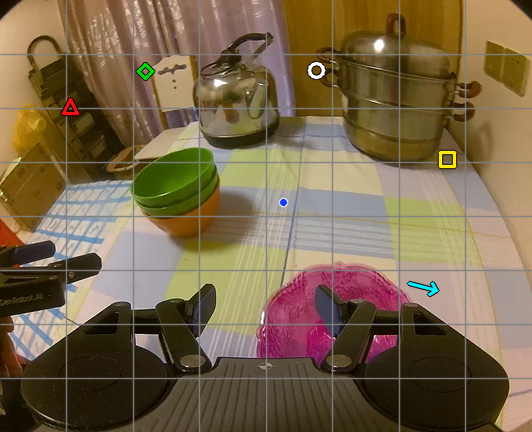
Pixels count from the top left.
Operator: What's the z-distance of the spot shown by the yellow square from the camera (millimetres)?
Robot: 490
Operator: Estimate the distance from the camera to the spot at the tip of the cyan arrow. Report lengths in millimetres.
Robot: 297
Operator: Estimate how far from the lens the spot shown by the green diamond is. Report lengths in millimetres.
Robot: 1374
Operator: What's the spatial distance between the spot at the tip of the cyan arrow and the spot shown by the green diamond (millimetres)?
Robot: 1974
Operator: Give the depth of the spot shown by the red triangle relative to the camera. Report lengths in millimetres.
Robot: 1421
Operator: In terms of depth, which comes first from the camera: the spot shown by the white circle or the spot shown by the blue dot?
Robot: spot shown by the blue dot
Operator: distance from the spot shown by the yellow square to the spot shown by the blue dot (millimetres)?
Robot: 447
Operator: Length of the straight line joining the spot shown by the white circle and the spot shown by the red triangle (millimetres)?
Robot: 2063
